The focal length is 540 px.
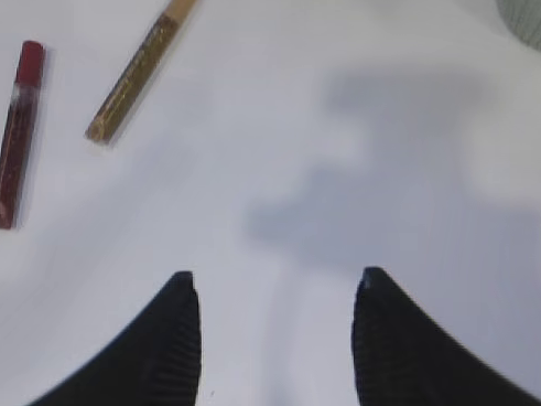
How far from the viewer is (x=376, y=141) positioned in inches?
13.06

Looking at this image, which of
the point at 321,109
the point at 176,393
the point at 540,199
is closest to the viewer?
the point at 176,393

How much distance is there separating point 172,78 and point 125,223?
101 mm

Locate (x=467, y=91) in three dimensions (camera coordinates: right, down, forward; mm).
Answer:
(122, -69, 330)

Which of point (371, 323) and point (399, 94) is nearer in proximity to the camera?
point (371, 323)

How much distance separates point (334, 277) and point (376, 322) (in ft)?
0.73

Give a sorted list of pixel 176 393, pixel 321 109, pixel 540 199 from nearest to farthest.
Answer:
pixel 176 393
pixel 540 199
pixel 321 109

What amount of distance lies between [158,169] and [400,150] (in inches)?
6.04

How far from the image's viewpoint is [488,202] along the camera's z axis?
0.31 m

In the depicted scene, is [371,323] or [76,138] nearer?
[371,323]

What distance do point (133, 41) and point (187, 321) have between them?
31.2 centimetres

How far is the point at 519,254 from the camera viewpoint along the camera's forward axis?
306mm

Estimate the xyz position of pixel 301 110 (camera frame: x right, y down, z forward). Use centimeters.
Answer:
(2.0, -5.9, 34.3)

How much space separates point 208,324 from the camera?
32.3 cm

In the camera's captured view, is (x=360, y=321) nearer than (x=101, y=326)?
Yes

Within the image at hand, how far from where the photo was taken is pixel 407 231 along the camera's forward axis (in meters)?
0.32

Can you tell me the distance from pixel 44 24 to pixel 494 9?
308mm

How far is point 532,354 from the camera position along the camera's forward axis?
294 mm

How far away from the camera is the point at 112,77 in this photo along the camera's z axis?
0.37m

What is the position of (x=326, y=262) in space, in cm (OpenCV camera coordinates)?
(3.3, 3.5, 32.0)

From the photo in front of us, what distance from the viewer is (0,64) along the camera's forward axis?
0.38 meters

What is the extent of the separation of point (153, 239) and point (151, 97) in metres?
0.10

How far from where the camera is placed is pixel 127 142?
0.35m
